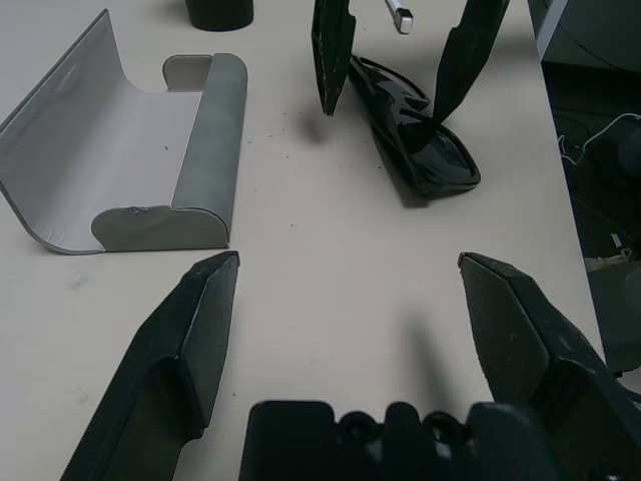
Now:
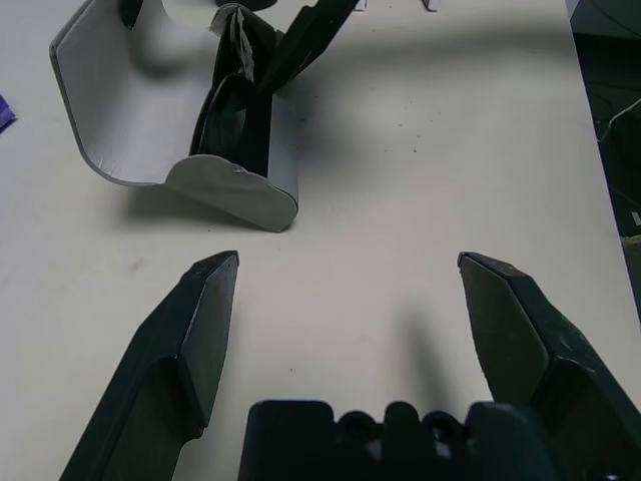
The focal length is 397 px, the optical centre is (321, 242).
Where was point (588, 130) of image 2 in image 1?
[553, 150]
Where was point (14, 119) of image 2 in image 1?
out of view
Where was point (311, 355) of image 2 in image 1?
[257, 380]
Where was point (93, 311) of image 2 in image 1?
[24, 333]
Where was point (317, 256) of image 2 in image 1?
[272, 274]
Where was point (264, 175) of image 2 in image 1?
moved
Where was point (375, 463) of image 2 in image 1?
on the gripper
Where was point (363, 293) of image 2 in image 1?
[316, 313]
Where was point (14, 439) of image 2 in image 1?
out of view
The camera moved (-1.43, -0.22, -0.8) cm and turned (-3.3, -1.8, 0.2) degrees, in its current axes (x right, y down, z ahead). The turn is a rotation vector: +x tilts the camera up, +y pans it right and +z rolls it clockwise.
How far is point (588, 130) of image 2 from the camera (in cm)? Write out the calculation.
Same point in image 1: (553, 150)
Lens distortion: small
With the camera's turn undone = (553, 150) rotated by (3.3, 1.8, -0.2) degrees = (573, 123)
Parallax in x = 573 − 588 = -15 px
Pixels from centre = 573 − 321 = 252 px
Depth = (focal length × move right − pixels from centre × move ahead) / parallax = (397 × (-1.43) − 252 × (-0.8)) / (-15) = (-567.71 − (-201.6)) / (-15) = -366.11 / (-15) = 24.4 cm
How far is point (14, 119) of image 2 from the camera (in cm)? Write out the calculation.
Same point in image 1: out of view, so can't triangulate
Estimated depth ≈ 25.0 cm
